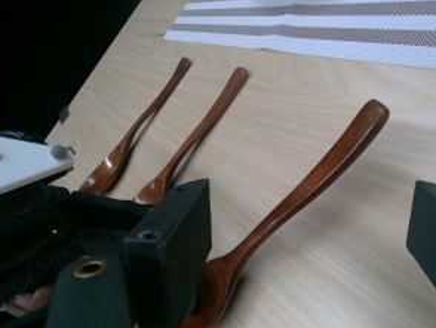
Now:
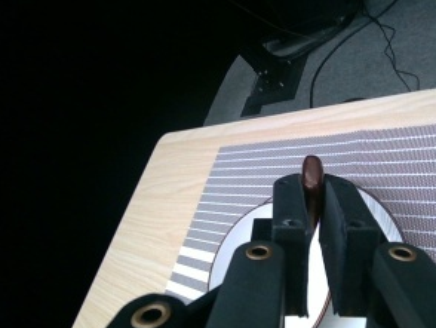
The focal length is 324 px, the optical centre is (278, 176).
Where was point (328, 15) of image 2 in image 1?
out of view
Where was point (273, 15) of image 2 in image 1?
out of view
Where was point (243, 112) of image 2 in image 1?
out of view
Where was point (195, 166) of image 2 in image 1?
out of view
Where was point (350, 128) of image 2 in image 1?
out of view
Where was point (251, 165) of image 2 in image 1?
out of view
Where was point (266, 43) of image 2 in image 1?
out of view
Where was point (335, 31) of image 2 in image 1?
out of view
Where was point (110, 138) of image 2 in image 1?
out of view
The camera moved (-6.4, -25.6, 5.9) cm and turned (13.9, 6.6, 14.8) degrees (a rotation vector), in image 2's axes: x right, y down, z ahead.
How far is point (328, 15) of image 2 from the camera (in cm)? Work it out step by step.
In image 1: out of view, so can't triangulate
Depth by eye ≈ 153.9 cm
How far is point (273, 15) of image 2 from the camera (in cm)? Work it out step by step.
In image 1: out of view, so can't triangulate
Depth by eye ≈ 159.8 cm
